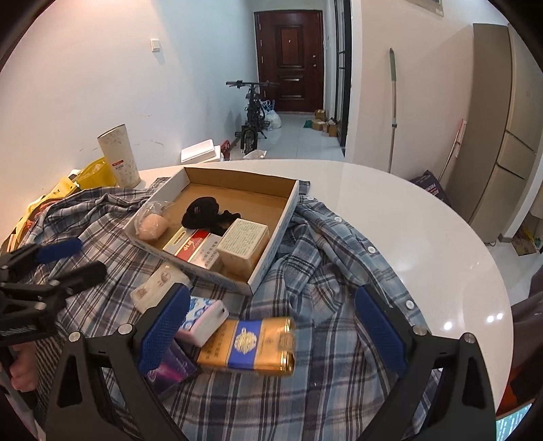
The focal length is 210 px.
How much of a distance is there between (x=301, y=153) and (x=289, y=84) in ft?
6.75

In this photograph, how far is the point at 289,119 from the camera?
3.29 meters

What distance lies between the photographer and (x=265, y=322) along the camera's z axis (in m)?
0.18

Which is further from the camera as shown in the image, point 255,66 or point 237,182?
point 255,66

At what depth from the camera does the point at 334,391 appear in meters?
0.15

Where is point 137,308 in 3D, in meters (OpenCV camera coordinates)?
(-0.164, 0.102, 0.205)

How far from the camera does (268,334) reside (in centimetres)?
16.5

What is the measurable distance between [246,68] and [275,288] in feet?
11.06

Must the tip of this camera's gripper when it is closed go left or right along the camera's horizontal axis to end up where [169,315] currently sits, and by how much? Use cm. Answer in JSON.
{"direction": "left", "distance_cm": 4.8}

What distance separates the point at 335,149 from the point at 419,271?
7.690 feet

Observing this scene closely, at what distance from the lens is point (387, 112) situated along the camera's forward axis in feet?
3.53

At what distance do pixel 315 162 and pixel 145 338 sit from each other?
19.57 inches

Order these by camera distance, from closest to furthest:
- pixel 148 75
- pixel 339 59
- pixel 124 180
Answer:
pixel 124 180 < pixel 148 75 < pixel 339 59

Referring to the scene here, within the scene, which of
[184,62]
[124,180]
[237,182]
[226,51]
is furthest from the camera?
[226,51]

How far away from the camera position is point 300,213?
1.023 feet

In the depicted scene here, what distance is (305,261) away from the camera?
245 mm

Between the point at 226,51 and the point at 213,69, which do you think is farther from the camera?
the point at 226,51

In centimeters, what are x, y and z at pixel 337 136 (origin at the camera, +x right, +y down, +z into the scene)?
(90.3, -122.2, 254.4)

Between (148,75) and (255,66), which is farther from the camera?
(255,66)

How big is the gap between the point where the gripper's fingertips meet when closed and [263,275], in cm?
11.1

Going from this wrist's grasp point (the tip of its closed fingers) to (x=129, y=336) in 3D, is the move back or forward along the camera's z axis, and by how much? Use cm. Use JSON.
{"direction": "back", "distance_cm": 7.0}

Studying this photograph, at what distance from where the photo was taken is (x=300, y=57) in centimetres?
280.3

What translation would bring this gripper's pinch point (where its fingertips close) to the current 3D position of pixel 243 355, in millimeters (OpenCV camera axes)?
(-24, 73, 24)

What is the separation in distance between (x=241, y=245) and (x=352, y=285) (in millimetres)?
135

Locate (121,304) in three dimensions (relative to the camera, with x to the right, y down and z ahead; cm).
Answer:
(-21.1, 11.1, 22.4)

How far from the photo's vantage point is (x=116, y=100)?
68.5cm

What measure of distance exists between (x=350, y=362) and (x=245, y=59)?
3.50 m
